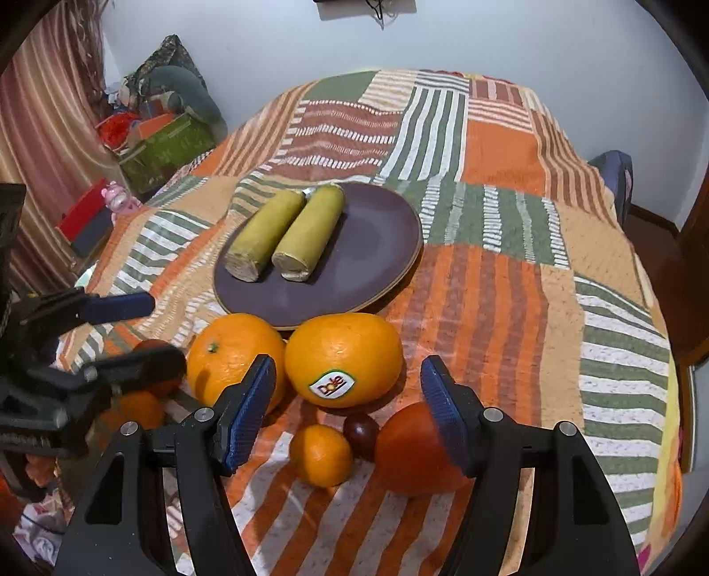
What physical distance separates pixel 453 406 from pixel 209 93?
1.753m

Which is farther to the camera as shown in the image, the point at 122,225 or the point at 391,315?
the point at 122,225

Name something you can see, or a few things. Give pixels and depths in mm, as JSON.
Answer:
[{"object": "dark grape", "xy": [361, 428], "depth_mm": 128}, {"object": "red tomato", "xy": [412, 452], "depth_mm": 97}, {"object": "patchwork striped cloth", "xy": [510, 274], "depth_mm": 185}, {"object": "dark purple plate", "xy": [381, 247], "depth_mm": 226}]

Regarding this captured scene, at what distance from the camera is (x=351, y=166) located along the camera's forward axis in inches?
13.81

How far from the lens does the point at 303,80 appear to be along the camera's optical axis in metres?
1.012

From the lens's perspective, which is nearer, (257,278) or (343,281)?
(343,281)

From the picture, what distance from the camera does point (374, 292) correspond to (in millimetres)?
189

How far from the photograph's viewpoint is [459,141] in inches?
12.68

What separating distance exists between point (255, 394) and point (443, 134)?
406 millimetres

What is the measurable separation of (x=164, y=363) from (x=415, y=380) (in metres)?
0.136

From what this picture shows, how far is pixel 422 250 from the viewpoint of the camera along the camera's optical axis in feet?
0.717

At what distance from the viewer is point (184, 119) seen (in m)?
1.092

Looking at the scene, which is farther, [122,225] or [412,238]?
[122,225]

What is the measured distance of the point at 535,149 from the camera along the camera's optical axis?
0.286m

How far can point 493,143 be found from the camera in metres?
0.306

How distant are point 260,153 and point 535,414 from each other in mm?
505

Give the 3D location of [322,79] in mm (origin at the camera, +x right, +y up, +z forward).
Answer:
(-51, 456, 451)

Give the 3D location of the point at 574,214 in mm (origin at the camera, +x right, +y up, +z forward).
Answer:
(256, 89, 219)
